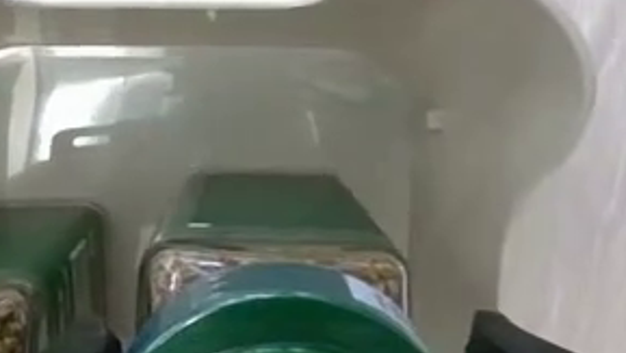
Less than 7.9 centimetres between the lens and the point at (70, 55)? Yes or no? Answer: no
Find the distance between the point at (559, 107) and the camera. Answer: 11.5 centimetres
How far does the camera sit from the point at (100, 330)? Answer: 9.3 centimetres
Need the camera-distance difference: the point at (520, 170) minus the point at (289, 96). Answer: -5.0 centimetres
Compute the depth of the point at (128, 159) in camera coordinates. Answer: 17.5 centimetres
